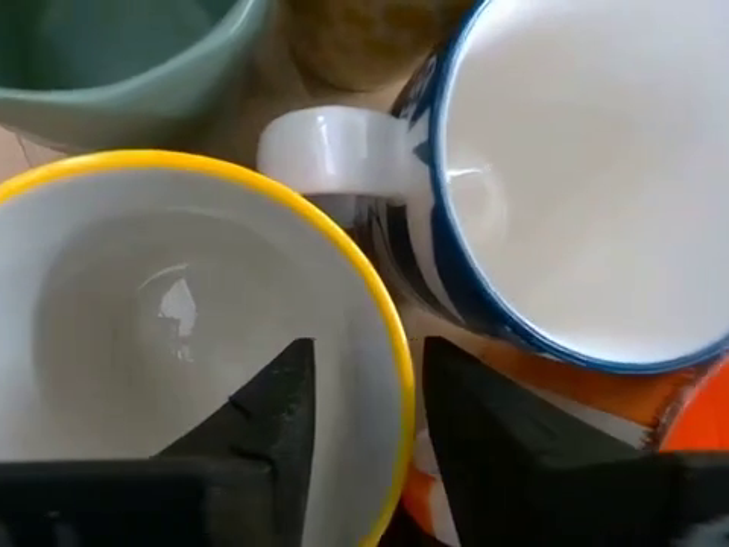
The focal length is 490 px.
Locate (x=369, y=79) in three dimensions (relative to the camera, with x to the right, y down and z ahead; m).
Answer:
(0.001, -0.066, 0.168)

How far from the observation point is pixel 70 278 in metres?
0.110

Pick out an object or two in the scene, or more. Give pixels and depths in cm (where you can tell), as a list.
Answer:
- yellow-rimmed mug [122, 321]
- teal green mug [76, 61]: 16.6 cm
- blue-rimmed mug [624, 167]: 9.8 cm

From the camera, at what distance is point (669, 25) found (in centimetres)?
9.6

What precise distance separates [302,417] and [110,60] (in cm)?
15.8

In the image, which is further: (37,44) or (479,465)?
(37,44)

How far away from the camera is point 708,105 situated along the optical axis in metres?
0.100

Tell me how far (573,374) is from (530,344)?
0.087 feet

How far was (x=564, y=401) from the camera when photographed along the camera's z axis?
0.112 meters

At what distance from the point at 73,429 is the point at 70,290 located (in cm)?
3.6

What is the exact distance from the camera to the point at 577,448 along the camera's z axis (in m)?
0.063

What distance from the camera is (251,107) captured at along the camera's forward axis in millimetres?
190

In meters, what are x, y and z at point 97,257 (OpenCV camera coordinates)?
(-0.062, -0.004, 0.111)

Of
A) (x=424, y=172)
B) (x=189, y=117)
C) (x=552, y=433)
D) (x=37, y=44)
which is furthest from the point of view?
(x=37, y=44)

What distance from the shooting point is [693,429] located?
0.332 feet

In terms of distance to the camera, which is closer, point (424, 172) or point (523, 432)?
point (523, 432)

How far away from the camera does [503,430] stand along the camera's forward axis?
0.070m

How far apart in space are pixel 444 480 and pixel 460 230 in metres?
0.046
